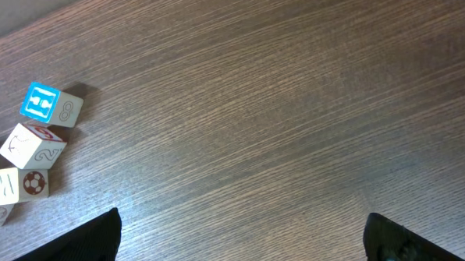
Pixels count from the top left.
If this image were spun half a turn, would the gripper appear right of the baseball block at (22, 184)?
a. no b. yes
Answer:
a.
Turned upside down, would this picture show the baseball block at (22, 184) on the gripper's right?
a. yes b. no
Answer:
a.
